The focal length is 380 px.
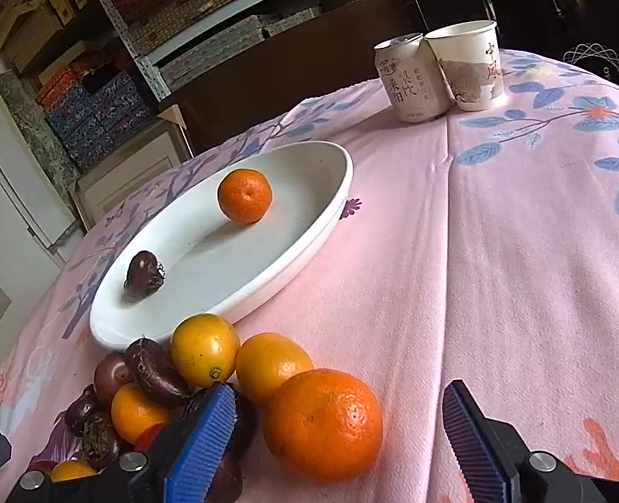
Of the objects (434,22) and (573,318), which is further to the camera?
(434,22)

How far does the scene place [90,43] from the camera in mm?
1316

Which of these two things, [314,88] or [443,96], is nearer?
[443,96]

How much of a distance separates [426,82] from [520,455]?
35.8cm

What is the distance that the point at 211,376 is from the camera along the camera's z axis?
0.546 ft

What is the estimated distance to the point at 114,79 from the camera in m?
1.254

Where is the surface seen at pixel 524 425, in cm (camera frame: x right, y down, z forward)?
(7.8, 6.2, 11.0)

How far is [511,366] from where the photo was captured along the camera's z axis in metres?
0.131

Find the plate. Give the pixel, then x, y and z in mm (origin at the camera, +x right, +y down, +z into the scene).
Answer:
(277, 271), at (-18, 11, 206)

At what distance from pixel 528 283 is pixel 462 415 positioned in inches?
3.85

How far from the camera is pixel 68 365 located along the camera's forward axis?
0.318 m

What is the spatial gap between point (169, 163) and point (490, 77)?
119.0 centimetres

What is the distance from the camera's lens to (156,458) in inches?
2.84

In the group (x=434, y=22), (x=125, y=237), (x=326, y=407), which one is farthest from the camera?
(x=434, y=22)

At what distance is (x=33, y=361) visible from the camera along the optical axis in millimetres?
367

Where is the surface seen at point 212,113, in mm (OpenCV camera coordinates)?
(-340, -483, 1223)

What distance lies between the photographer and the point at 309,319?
213 mm

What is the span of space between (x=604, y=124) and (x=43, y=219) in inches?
68.49
